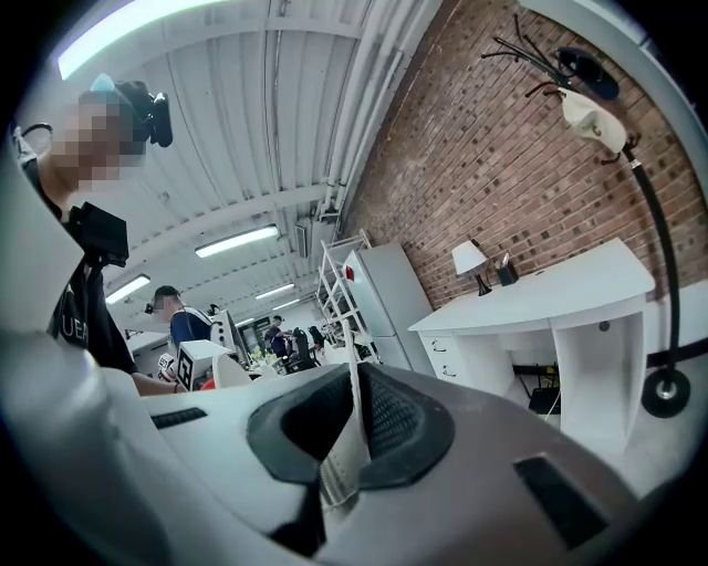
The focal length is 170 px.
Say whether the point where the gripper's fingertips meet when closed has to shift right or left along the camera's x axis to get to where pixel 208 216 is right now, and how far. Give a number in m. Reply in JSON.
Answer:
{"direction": "left", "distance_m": 1.961}

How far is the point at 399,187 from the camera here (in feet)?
4.893

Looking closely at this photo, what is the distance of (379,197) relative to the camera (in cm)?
181.5

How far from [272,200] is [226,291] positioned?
3350 mm

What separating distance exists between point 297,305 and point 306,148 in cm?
384.6

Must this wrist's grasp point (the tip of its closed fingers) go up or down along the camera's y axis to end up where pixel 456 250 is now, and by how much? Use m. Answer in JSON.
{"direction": "up", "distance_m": 0.269}

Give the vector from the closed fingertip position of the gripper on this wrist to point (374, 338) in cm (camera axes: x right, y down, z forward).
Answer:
(21.9, 57.3, 169.4)

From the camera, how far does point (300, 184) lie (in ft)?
7.002

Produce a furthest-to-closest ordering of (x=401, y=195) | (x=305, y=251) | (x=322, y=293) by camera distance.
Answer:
(x=322, y=293) → (x=305, y=251) → (x=401, y=195)

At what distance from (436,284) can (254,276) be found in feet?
13.843

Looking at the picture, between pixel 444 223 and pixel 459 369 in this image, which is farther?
pixel 444 223

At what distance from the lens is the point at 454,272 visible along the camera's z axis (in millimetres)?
1300

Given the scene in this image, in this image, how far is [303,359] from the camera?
2.810 m

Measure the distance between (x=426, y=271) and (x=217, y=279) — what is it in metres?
4.309

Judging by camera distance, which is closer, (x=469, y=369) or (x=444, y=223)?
(x=469, y=369)

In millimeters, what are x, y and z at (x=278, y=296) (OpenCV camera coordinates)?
(-2182, 394, 4455)

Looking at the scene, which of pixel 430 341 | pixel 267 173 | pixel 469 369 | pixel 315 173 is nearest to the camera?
pixel 469 369

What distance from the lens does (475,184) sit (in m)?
0.874

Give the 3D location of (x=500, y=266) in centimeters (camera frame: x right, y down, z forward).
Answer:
(90.1, -9.9, 84.1)

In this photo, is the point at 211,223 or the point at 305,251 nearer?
the point at 211,223

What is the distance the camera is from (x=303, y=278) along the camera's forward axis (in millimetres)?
4686

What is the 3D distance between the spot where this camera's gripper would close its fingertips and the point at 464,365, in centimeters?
103.1

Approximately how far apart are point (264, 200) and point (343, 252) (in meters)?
1.323

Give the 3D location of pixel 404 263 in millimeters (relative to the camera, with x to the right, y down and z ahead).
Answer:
(498, -197, 1651)

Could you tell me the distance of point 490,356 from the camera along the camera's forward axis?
2.818 feet

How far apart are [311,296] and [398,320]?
143.02 inches

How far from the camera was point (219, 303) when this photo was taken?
12.953 ft
